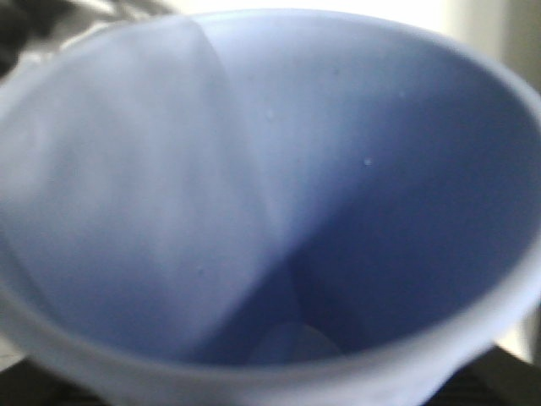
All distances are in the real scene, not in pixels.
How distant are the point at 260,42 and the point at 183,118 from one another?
28 millimetres

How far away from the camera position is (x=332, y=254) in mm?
126

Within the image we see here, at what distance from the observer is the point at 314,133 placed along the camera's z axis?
0.112m

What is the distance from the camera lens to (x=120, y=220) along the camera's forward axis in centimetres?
9.9

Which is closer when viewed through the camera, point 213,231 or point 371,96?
point 371,96

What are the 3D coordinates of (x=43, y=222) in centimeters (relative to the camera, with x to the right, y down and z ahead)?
(-4.4, 0.5, 7.9)

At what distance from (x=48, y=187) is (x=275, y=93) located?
0.058 metres

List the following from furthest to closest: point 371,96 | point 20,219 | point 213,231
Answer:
point 213,231
point 371,96
point 20,219

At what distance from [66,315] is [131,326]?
2.2 centimetres

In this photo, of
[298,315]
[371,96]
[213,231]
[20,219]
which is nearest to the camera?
[20,219]

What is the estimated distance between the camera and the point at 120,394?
0.153 feet

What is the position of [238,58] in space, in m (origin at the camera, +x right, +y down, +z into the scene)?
(-0.009, -0.035, 0.107)

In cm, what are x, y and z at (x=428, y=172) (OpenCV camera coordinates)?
(3.5, -0.5, 9.3)

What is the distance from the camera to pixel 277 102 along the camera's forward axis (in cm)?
11.1

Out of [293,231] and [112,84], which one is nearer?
[112,84]

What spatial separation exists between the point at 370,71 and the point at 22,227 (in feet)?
0.261

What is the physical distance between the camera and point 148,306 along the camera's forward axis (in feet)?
0.347

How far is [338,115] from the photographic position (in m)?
0.107

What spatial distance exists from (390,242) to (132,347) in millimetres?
68

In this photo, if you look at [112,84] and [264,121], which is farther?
[264,121]

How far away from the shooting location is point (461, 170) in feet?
0.276

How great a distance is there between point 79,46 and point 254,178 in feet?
0.185

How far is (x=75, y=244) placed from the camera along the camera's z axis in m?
0.086
